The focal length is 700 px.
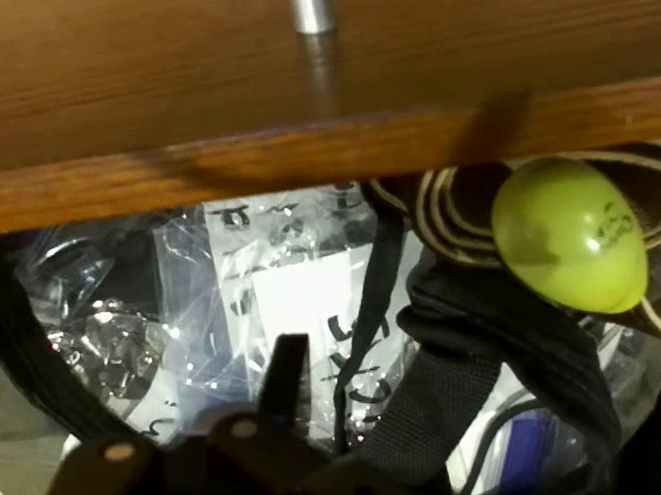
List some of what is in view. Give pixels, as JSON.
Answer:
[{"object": "yellow-green egg", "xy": [571, 235]}]

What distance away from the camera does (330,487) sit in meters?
0.09

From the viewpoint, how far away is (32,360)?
21.3 cm

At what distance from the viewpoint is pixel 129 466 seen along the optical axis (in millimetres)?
104

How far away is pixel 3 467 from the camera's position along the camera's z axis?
0.823 feet
